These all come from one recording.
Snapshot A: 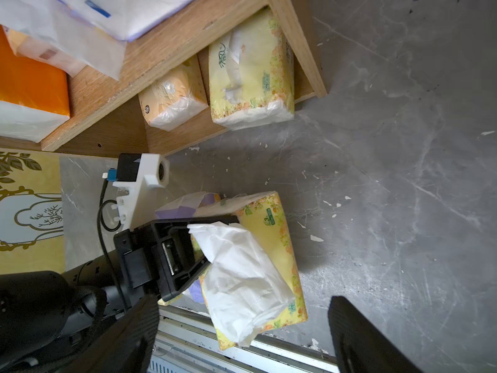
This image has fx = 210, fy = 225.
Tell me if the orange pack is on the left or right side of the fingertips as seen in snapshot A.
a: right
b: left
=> b: left
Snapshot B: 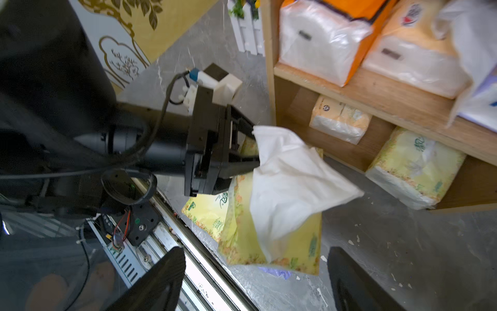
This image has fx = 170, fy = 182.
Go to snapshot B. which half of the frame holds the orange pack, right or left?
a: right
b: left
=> a: right
